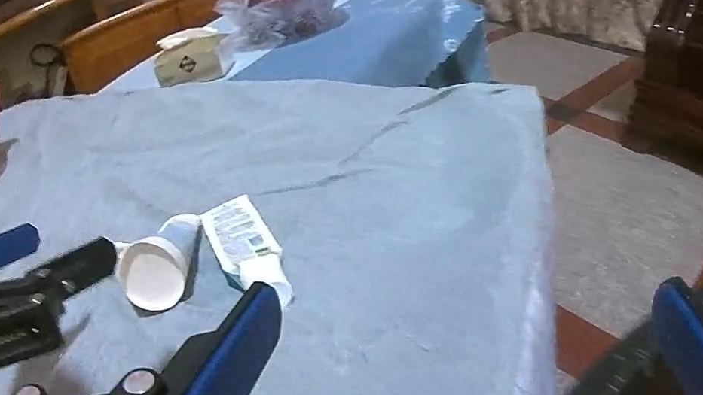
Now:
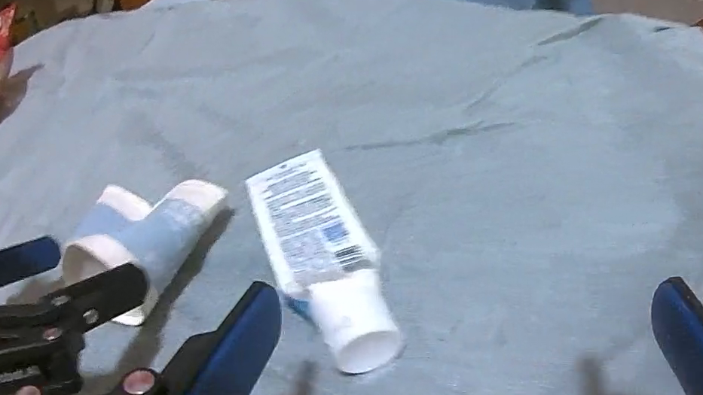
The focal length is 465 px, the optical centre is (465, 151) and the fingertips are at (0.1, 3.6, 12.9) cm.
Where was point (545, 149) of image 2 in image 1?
[391, 184]
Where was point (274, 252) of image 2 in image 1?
[220, 254]
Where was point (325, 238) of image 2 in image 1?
[250, 243]
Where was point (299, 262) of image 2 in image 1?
[235, 257]
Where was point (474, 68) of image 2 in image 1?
[352, 134]
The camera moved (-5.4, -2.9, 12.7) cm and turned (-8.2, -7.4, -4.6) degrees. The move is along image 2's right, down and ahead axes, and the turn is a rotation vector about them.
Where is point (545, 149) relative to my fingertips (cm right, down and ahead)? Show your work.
Match in image 1: (391, 184)
Lens distortion: small
Without the rotation = (391, 184) rotated by (8.2, 7.4, 4.6) degrees = (452, 114)
Shift in x = 452 − 545 = -93 px
Pixels from centre = 452 − 465 = -13 px
Depth = (focal length × move right − pixels from centre × move ahead) ÷ shift = (465 × (-5.4) − (-13) × 12.7) ÷ (-93) = (-2511 − (-165.1)) ÷ (-93) = -2345.9 ÷ (-93) = 25.2 cm
Right of the camera = (x − centre x) × depth ÷ focal length = (545 − 465) × 25.2 ÷ 465 = 4.3 cm
Down from the camera = (y − centre y) × depth ÷ focal length = (149 − 151) × 25.2 ÷ 465 = -0.1 cm
From the fingertips = (right, down, depth) − fingertips = (4.3, -0.1, 25.2) − (0.1, 3.6, 12.9) = (4.2, -3.7, 12.3) cm
Between the fingers? no
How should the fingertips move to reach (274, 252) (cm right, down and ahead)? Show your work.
Match in image 1: (220, 254)
Lens distortion: too large to triangulate
Estimated depth ≈ 19.1 cm
Right of the camera ≈ -8.5 cm
Down from the camera ≈ 4.5 cm
From the fingertips = (right, down, depth) − fingertips = (-8.5, 4.5, 19.1) − (0.1, 3.6, 12.9) = (-8.6, 0.9, 6.2) cm
Between the fingers? no
